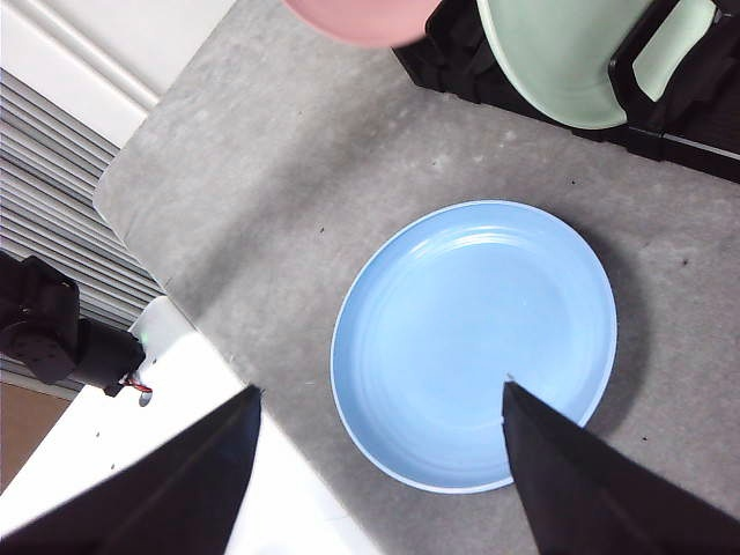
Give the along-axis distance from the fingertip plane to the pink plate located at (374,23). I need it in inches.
About 14.5 in.
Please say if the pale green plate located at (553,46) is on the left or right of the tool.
Right.
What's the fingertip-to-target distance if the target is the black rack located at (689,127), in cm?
About 31.2 cm.
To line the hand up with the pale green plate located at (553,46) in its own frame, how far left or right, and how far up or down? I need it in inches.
Right 4.2 in, then up 3.4 in.
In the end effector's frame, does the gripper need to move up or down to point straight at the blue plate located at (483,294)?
Down.
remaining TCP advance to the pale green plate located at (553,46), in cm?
About 24.5 cm.
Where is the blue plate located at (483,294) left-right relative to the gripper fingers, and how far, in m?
Right 0.073 m.
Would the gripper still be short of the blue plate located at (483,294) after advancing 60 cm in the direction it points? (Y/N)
N.
